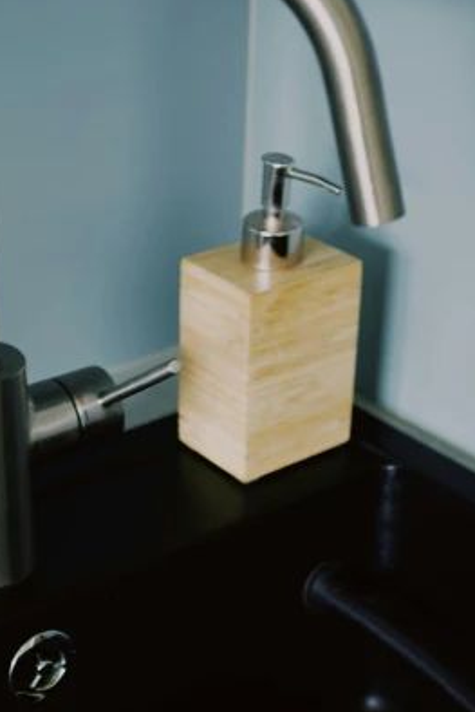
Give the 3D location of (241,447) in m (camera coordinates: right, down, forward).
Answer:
(0.00, 0.06, 0.80)

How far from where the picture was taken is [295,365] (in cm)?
79

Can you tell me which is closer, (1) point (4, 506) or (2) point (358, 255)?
(1) point (4, 506)

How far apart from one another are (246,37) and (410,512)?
1.14ft

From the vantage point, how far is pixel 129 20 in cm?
84

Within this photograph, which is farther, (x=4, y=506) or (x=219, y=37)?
(x=219, y=37)

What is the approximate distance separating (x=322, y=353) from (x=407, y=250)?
0.35ft

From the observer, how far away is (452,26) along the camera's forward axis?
0.78 metres

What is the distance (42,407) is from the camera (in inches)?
28.5

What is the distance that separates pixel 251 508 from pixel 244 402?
0.21ft

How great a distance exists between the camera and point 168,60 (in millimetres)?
873

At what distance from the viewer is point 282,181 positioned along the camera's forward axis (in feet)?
2.47

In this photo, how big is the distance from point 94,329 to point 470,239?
265mm

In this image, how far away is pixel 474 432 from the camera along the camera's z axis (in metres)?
0.86

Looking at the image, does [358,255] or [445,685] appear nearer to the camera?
[445,685]

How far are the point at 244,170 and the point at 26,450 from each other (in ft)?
1.12

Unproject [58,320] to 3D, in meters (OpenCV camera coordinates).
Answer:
(-0.12, -0.02, 0.89)

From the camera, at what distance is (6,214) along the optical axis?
83 centimetres

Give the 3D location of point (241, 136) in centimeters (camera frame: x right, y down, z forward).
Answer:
(0, -16, 95)

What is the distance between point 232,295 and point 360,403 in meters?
0.20

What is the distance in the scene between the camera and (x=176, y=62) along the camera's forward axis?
2.88 feet
